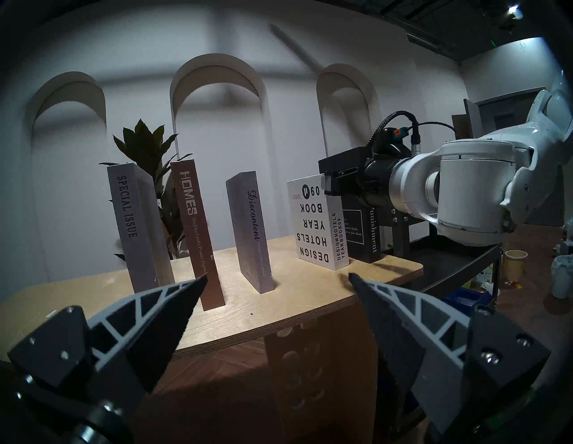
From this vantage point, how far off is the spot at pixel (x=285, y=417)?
It's about 68.1 centimeters away.

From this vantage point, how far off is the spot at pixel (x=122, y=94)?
It's about 141.0 centimeters away.

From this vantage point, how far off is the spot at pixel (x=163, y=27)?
It's about 145.9 centimeters away.

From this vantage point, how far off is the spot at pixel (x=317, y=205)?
It's about 50.0 centimeters away.

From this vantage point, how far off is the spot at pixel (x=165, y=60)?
It's about 149.6 centimeters away.

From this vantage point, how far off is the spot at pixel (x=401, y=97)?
It's about 233.4 centimeters away.

